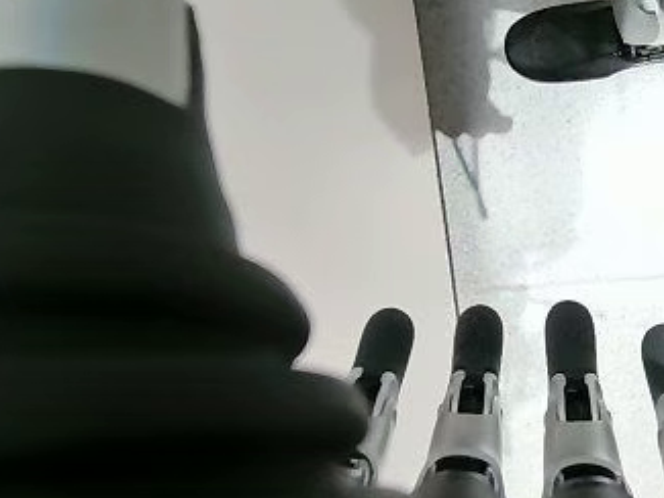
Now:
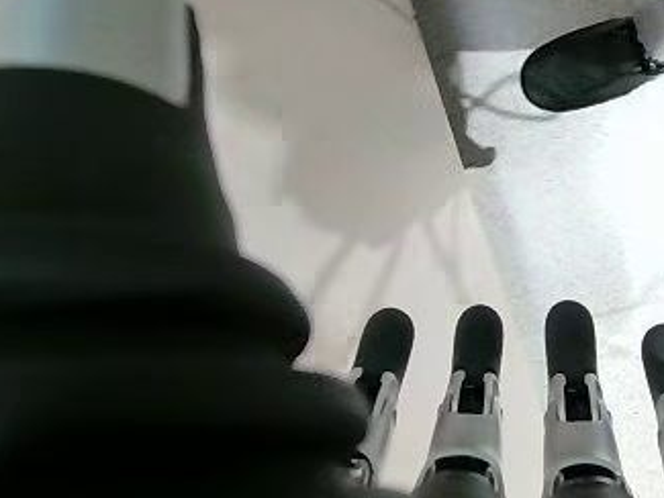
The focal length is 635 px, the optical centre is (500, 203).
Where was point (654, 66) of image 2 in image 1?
[633, 53]
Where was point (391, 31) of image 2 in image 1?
out of view
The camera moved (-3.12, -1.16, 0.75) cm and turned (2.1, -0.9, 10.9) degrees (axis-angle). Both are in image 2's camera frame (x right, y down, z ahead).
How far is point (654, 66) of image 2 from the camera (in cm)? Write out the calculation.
Match in image 1: (633, 53)
Lens distortion: small
Without the rotation = (633, 53) rotated by (-2.1, 0.9, -10.9) degrees = (614, 54)
Shift in x = 614 − 654 = -40 px
Pixels from centre = 614 − 500 = 114 px
Depth = (focal length × move right − pixels from centre × move ahead) / shift = (635 × (-3.12) − 114 × 0.75) / (-40) = (-1981.2 − 85.5) / (-40) = -2066.7 / (-40) = 51.7 cm
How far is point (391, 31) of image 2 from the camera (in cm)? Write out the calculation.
Match in image 1: out of view, so can't triangulate
Estimated depth ≈ 40.7 cm
